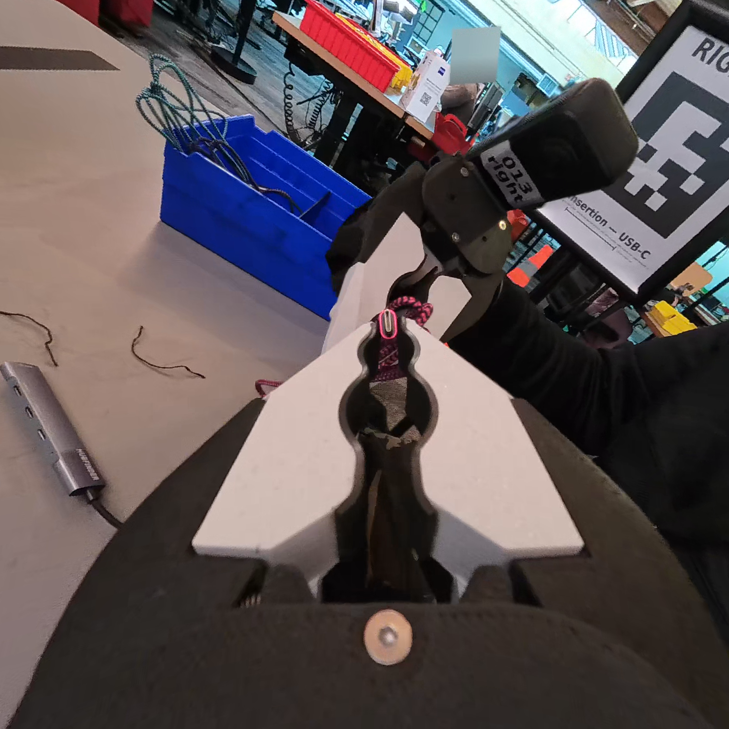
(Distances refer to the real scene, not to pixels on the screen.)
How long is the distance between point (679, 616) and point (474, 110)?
3.307 m

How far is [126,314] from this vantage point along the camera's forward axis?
36.8 centimetres

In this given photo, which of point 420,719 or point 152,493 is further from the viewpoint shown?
point 152,493

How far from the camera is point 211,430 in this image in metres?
0.334

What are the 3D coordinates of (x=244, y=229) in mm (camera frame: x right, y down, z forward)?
(-133, -154, 457)

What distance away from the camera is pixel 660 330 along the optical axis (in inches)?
83.56

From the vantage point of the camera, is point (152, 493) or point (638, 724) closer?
point (638, 724)

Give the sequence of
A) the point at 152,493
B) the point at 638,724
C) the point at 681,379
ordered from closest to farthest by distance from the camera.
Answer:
the point at 638,724, the point at 152,493, the point at 681,379

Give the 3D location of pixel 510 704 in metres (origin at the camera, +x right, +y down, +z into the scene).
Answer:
(0.016, 0.038, 0.043)

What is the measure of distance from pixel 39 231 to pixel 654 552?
1.618ft

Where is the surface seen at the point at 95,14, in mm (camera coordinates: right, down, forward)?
(-1460, -1926, 2271)

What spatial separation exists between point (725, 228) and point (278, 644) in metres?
0.680

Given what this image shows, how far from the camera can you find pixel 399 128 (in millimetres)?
1694

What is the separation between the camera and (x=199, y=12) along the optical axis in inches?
142.17

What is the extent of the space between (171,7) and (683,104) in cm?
459.4

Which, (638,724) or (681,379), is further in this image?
(681,379)

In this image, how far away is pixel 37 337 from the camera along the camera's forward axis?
1.033 ft

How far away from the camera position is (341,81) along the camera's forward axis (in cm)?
165.0

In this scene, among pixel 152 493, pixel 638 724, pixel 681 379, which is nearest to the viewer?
pixel 638 724

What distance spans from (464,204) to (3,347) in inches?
13.08

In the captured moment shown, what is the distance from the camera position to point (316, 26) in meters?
1.558

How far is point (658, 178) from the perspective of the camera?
0.517 meters

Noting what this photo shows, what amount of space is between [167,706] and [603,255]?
693mm
